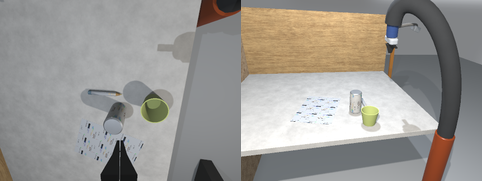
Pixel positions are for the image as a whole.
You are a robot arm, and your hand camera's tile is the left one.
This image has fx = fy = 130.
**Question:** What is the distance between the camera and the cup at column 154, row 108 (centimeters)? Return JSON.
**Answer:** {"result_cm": 48.7}

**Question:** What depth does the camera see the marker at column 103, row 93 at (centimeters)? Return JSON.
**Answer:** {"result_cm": 48.9}

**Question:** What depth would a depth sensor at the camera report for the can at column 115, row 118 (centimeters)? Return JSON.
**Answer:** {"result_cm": 39.7}

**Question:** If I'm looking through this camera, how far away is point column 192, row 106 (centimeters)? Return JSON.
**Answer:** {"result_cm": 124.2}

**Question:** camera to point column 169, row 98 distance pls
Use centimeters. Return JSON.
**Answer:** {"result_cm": 47.1}

